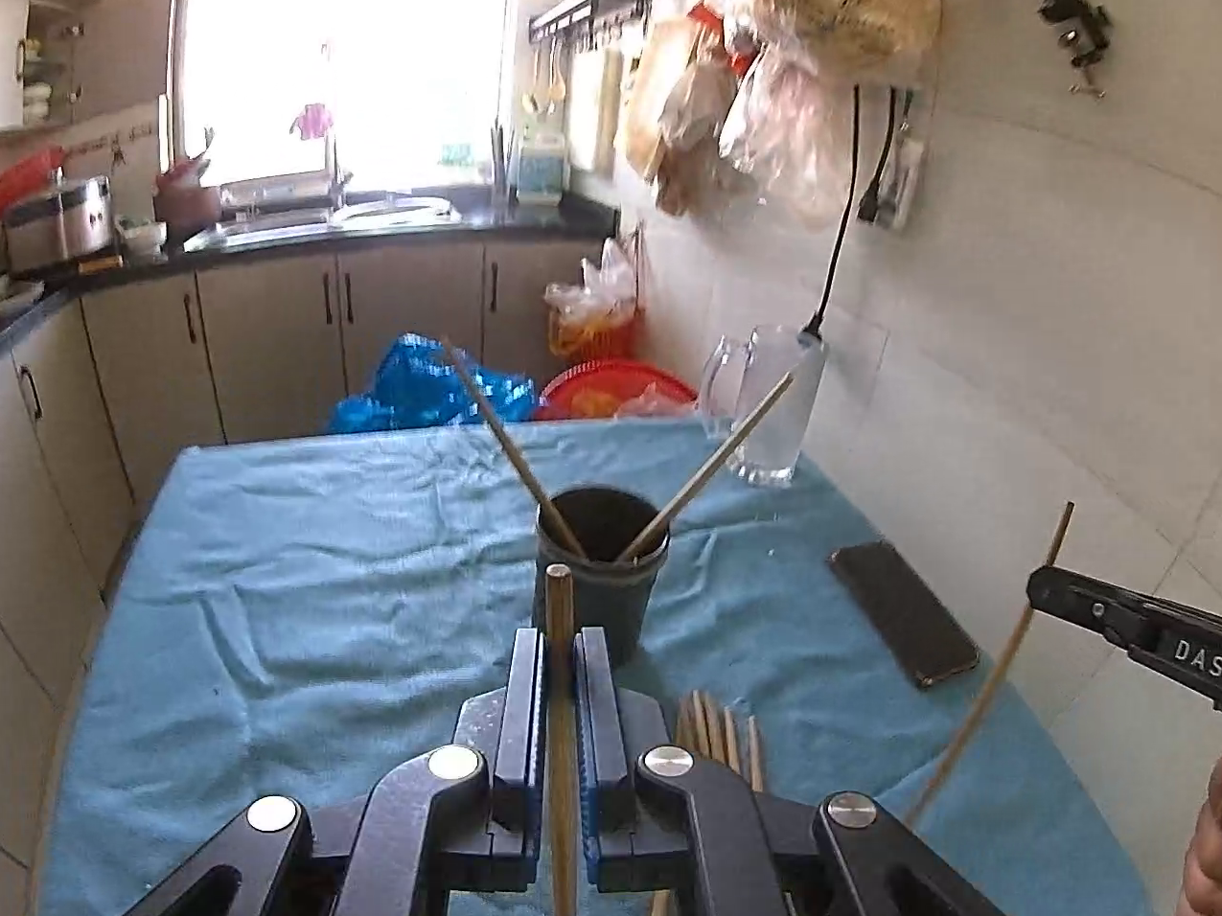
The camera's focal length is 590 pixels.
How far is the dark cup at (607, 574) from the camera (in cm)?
34.7
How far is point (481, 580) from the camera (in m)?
0.447
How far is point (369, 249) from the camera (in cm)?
128.4
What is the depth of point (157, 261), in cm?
113.1
